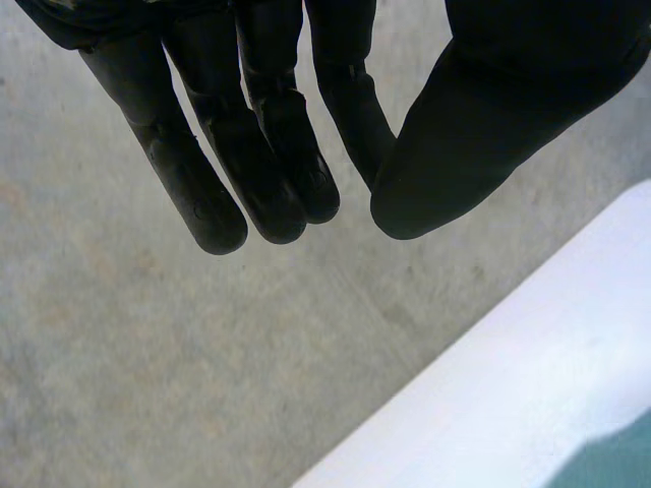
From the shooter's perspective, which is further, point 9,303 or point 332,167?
point 332,167

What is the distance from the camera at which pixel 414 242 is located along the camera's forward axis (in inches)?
28.12

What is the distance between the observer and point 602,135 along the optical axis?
862 millimetres

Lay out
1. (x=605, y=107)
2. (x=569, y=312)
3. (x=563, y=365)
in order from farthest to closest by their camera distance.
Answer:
(x=605, y=107)
(x=569, y=312)
(x=563, y=365)

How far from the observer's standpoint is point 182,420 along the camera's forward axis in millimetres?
585

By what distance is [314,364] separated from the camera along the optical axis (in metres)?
0.644

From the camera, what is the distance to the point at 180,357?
595 mm

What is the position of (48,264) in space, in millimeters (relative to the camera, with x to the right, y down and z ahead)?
(-398, 25, 567)

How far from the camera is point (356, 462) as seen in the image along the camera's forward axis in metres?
0.562

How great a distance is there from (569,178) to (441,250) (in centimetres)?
34.3

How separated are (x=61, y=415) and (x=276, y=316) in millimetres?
325

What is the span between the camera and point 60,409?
54.9cm

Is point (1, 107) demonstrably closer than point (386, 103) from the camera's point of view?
Yes

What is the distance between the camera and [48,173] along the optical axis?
22.87 inches

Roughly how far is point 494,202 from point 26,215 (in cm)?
78.1

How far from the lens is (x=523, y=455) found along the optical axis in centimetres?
40.1

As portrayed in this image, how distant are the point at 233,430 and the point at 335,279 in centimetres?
28.2

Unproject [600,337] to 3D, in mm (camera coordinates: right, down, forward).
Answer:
(337, 110, 486)

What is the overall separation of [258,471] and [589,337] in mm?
501

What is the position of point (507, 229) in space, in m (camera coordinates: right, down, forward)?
(0.349, -0.035, 0.768)

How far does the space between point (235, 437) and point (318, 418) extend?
13.1 centimetres

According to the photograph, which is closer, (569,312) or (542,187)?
(569,312)

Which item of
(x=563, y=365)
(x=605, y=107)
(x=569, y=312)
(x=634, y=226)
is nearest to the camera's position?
(x=563, y=365)
